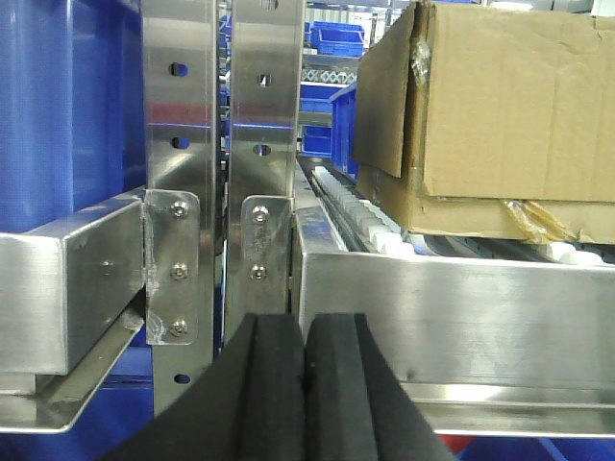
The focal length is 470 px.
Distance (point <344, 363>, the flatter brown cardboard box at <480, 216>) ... 11.4 in
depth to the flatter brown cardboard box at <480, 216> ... 13.8 in
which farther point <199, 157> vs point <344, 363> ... Point <199, 157>
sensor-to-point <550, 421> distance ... 10.4 in
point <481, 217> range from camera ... 13.7 in
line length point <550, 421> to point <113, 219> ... 11.0 in
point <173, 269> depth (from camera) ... 14.1 in
